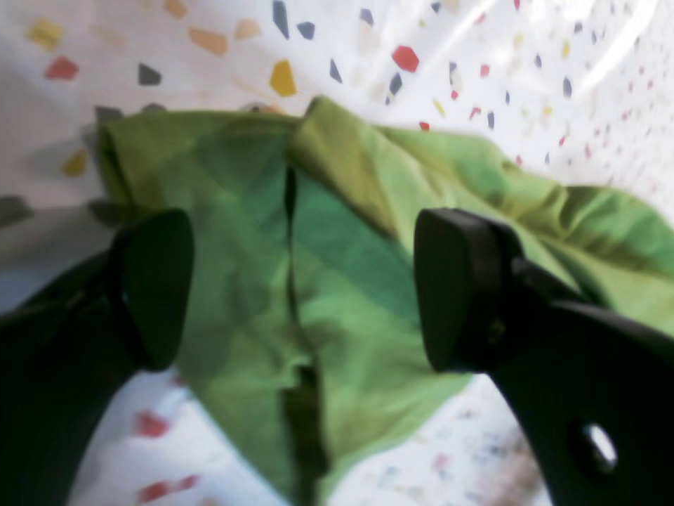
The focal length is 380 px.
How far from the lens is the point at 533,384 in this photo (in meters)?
0.07

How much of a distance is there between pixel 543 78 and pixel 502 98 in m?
0.05

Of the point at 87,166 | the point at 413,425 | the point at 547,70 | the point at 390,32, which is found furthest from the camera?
the point at 547,70

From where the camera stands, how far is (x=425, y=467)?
233mm

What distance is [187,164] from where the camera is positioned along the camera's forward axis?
0.13m

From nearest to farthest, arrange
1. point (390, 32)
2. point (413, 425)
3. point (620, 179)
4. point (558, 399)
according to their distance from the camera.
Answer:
1. point (558, 399)
2. point (390, 32)
3. point (413, 425)
4. point (620, 179)

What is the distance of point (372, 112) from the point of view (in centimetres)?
17.4

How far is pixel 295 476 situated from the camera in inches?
6.47

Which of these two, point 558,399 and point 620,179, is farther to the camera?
point 620,179

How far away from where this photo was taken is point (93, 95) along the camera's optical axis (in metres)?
0.11

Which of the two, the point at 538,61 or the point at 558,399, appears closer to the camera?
the point at 558,399

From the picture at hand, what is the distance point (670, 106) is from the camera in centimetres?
39.5

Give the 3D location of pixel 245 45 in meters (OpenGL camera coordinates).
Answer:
(-0.033, 0.075, -0.137)

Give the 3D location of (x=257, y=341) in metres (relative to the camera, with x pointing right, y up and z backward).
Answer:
(-0.029, -0.032, -0.135)

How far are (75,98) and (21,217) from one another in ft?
0.12

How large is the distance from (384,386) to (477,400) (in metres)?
0.10

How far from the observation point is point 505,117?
23.3cm

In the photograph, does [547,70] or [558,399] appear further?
[547,70]

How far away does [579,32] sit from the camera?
27.1 cm

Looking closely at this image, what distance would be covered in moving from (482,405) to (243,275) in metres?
0.20

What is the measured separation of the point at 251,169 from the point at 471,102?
0.454ft

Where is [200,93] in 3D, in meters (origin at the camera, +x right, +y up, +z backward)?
(-0.047, 0.055, -0.129)
